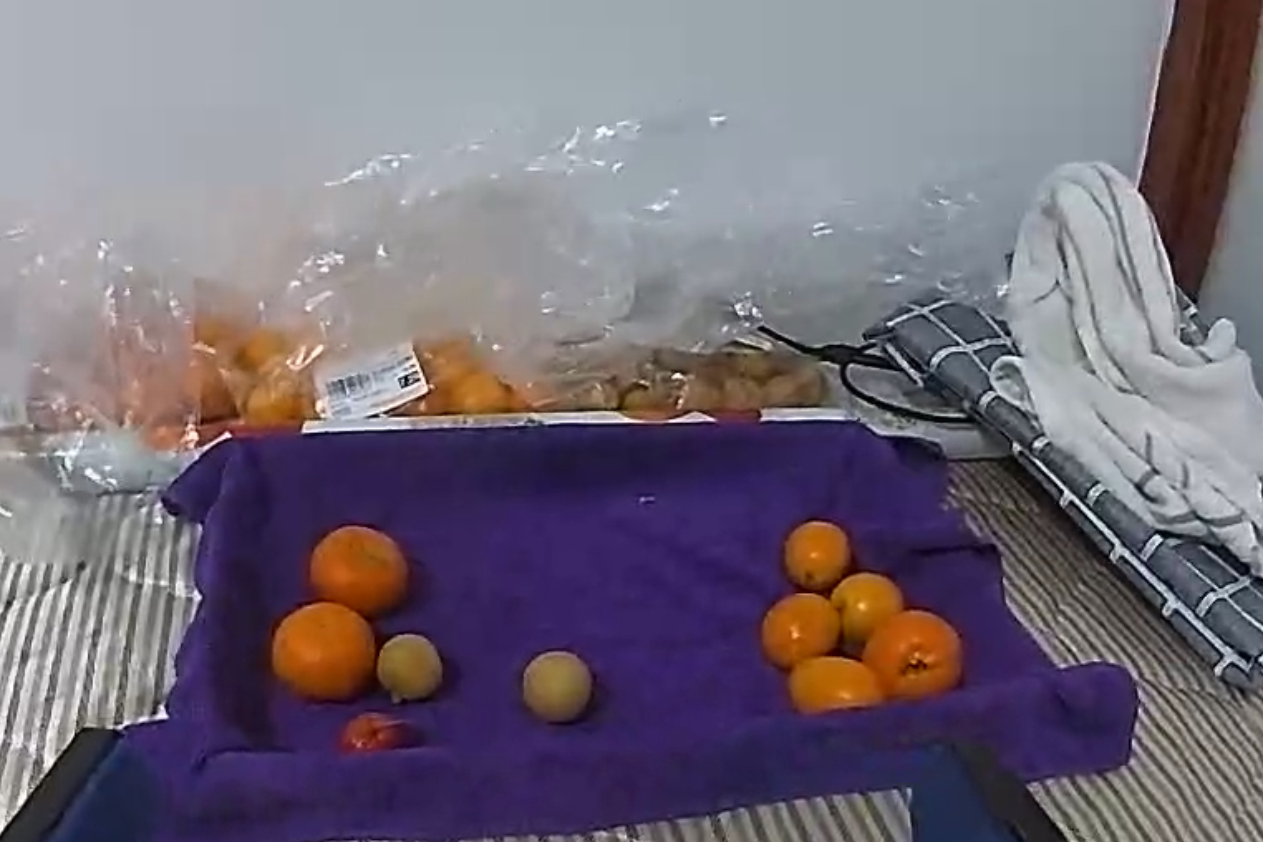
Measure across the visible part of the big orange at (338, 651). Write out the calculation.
Actual span ~ 4.0 cm
Endpoints: (270, 651), (375, 651)
Span in pixels = 375 - 270 = 105 px
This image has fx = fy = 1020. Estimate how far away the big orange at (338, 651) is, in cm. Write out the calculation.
Depth = focal length * actual span / span in pixels = 1020 * 4.0 / 105 = 38.9 cm
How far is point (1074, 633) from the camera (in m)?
0.448
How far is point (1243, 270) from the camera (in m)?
0.663
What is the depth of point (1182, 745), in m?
0.380
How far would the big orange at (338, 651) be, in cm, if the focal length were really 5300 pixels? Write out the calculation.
Depth = focal length * actual span / span in pixels = 5300 * 4.0 / 105 = 201.9 cm
